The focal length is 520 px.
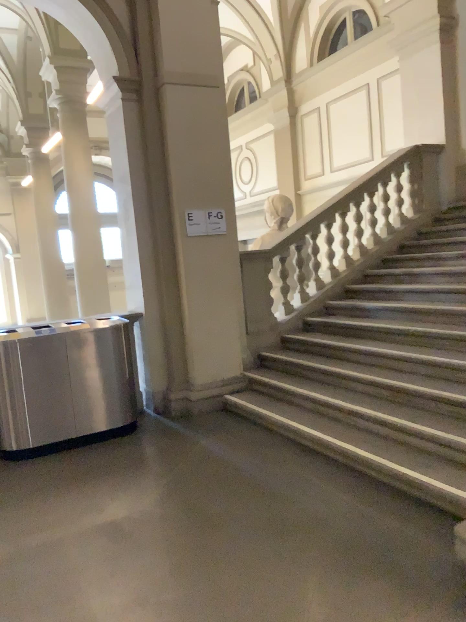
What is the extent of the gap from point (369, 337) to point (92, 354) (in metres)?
2.50

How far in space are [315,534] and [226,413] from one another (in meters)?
2.38

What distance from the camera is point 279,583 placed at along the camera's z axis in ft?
7.59

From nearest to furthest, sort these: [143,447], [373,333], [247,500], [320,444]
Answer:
[247,500], [320,444], [143,447], [373,333]

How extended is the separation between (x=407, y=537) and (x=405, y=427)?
0.95m

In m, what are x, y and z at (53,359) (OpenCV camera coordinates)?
(-1.47, 0.41, 4.25)

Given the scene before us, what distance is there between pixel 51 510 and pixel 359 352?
2.81m

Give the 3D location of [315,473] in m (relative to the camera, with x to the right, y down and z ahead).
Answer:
(0.54, 1.08, 3.42)

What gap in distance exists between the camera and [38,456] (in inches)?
164

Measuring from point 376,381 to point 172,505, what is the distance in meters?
1.89

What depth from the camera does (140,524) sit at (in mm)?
2939

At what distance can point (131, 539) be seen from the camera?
2.79 metres

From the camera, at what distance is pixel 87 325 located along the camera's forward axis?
14.4 ft

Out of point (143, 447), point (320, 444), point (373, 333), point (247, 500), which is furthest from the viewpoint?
point (373, 333)

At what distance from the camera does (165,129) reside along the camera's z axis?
4996 mm

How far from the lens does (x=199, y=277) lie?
496cm

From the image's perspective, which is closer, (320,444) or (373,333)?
(320,444)

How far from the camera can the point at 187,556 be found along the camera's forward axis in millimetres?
2578

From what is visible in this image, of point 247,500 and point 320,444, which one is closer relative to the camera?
point 247,500

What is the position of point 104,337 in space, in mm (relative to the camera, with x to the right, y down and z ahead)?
(-1106, 244, 4445)

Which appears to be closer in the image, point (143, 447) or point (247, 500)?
point (247, 500)

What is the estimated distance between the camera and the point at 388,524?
270 centimetres

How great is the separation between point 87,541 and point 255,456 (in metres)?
1.38
